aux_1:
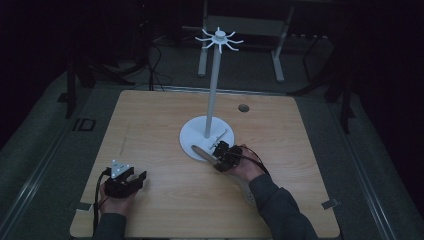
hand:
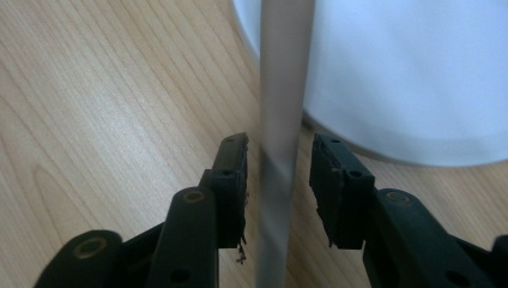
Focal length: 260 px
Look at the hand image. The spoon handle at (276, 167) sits 4 inches from the camera.
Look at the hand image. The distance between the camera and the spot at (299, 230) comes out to 5 inches.
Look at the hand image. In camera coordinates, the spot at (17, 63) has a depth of 5 inches.
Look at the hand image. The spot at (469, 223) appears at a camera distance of 5 inches.
